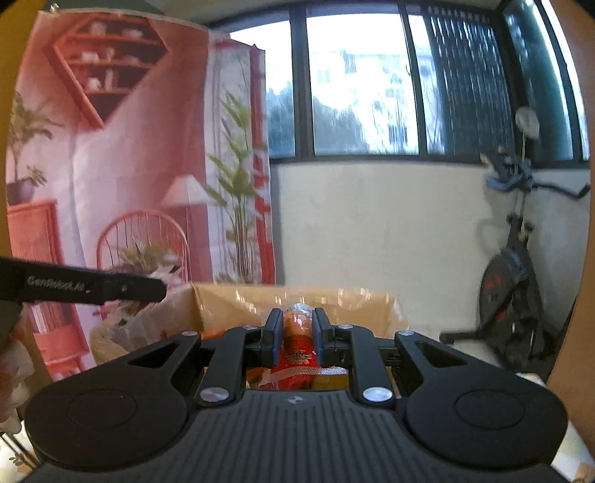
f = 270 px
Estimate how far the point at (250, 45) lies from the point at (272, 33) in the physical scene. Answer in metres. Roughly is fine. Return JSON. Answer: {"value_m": 0.6}
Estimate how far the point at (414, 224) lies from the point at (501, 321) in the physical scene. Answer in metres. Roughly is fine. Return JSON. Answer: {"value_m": 0.7}
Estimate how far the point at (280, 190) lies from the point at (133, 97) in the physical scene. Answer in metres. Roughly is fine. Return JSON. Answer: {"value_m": 1.0}
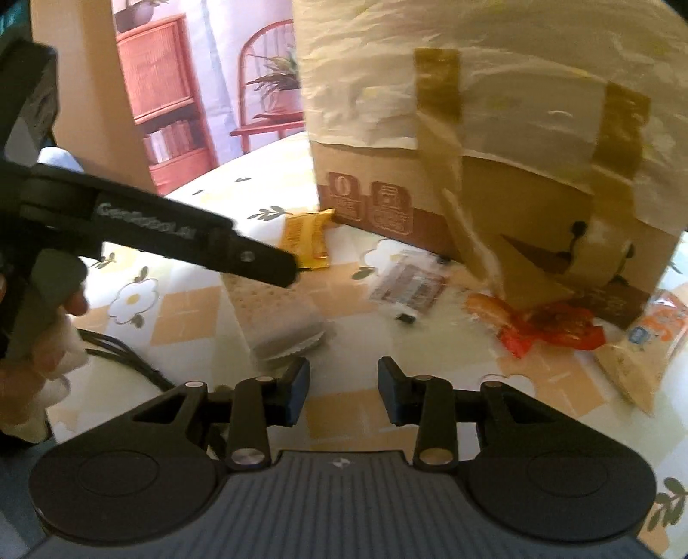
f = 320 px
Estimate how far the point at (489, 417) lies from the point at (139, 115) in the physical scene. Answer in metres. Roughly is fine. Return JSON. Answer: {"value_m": 1.0}
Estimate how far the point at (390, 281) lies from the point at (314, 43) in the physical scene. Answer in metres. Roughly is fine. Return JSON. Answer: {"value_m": 0.2}
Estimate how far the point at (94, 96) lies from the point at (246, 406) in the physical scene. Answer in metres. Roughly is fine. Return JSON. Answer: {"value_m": 1.1}
